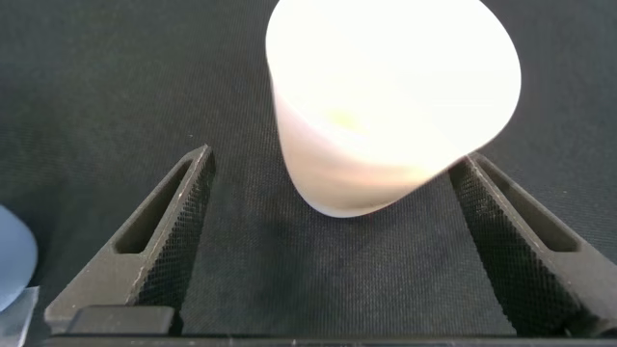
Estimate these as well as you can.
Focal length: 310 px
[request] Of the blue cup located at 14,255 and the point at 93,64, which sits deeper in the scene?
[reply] The point at 93,64
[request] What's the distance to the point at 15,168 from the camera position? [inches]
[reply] Around 6.3 in
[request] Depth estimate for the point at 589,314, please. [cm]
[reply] Around 6.3 cm
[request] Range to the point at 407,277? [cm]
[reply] Around 16.3 cm
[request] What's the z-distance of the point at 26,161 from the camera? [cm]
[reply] Around 16.3 cm
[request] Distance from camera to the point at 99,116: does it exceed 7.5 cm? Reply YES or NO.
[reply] YES
